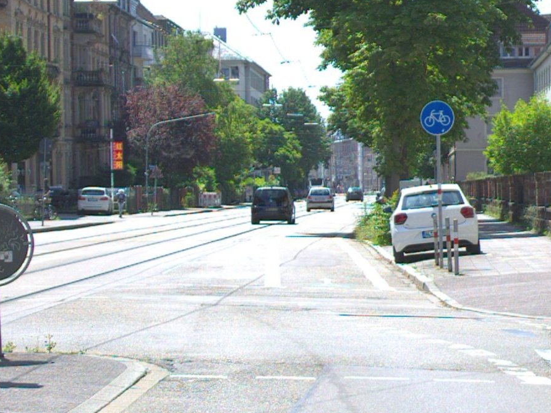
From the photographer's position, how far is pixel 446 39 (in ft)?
185

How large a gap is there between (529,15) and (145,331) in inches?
1898

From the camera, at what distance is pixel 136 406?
1493 centimetres

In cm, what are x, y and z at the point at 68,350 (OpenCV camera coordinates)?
(-178, 124, 1839)

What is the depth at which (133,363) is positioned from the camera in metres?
17.6

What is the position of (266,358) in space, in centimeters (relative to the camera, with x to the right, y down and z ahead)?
(-8, 131, 1851)

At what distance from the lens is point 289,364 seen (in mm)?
17804

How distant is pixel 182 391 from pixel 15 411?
228 centimetres

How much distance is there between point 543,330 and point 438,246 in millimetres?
18380

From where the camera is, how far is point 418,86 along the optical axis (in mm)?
57681

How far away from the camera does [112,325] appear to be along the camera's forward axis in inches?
904

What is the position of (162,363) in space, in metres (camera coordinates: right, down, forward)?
(-0.94, 1.32, 17.88)

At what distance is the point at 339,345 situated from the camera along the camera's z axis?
2010cm

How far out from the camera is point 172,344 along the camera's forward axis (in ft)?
65.4

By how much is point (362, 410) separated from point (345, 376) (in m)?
2.46

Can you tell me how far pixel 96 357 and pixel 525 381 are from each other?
145 inches

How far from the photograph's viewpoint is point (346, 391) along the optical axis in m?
16.1
